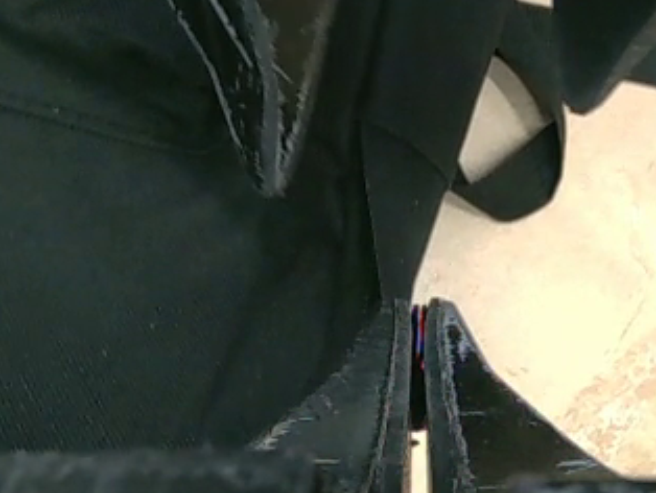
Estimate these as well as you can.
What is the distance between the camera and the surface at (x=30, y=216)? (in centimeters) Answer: Around 20.8 cm.
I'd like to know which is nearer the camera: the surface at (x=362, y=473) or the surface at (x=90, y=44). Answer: The surface at (x=362, y=473).
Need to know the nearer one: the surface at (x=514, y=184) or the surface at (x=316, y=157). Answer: The surface at (x=316, y=157).
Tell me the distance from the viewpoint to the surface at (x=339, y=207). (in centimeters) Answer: Around 22.6 cm.
